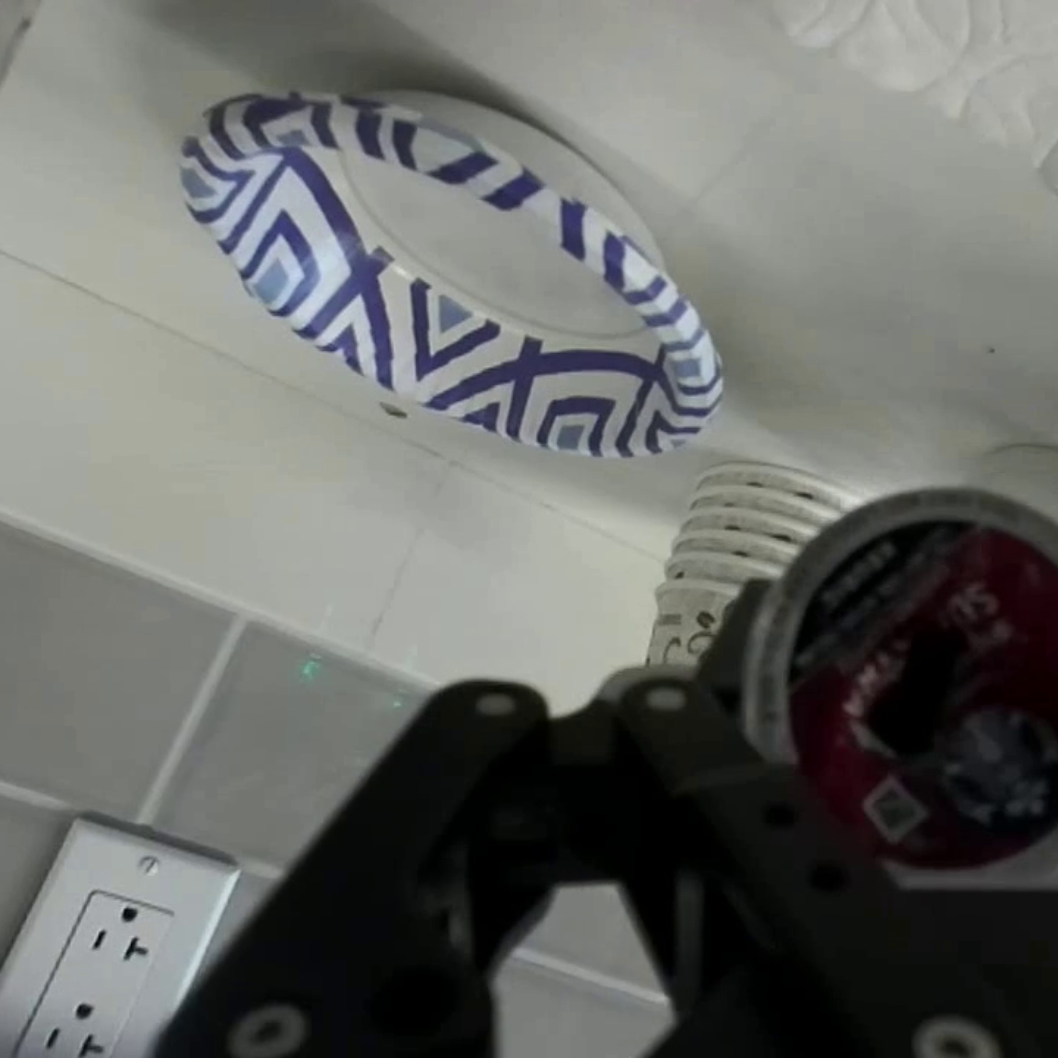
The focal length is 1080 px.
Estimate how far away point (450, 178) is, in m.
0.23
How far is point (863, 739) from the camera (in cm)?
14.8
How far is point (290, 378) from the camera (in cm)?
49.3
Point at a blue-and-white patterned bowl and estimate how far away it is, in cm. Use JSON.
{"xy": [575, 394], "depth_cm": 34.9}
